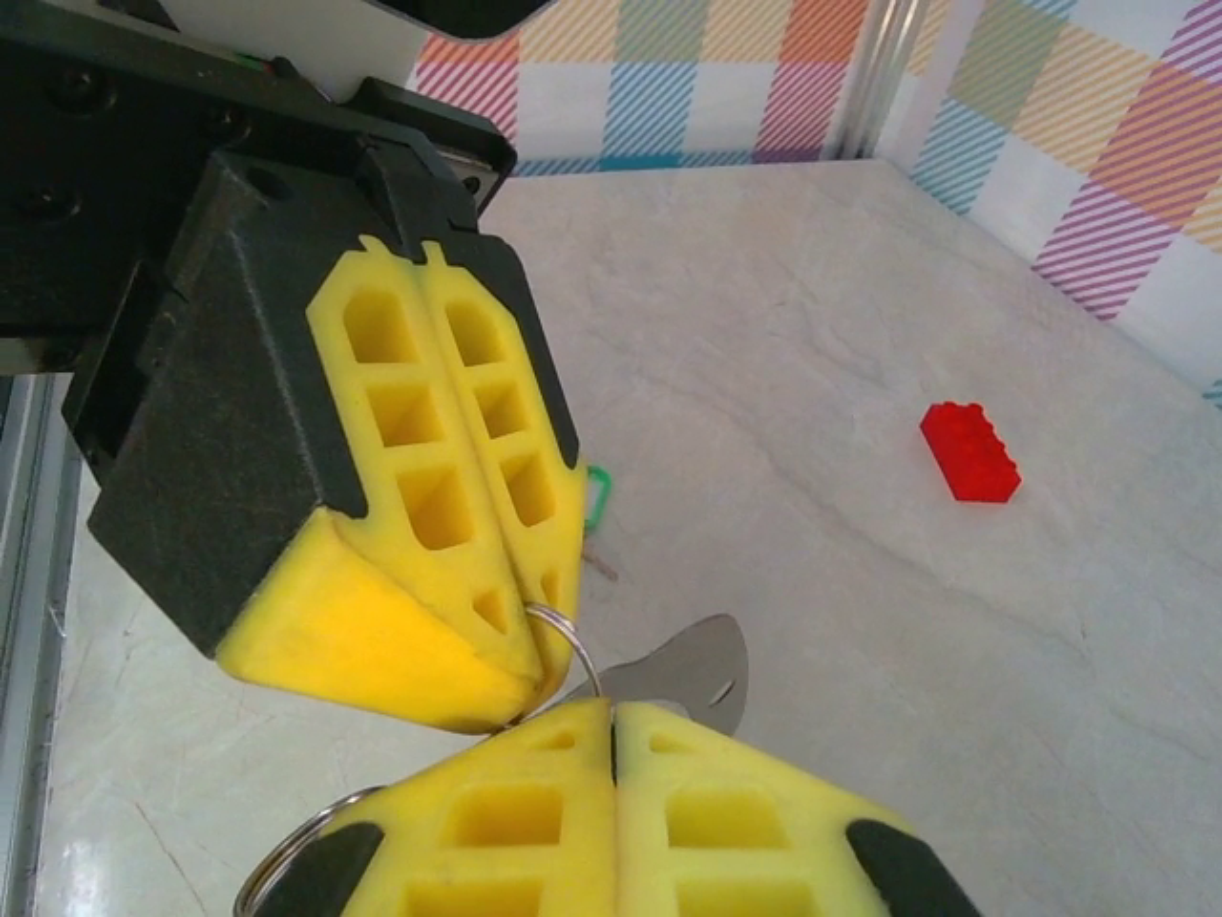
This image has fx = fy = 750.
Q1. Jaw opening for the red block? Use centimeters.
A1. about 3.5 centimeters

Q2. I need the length of the red block. Use centimeters.
A2. about 6.5 centimeters

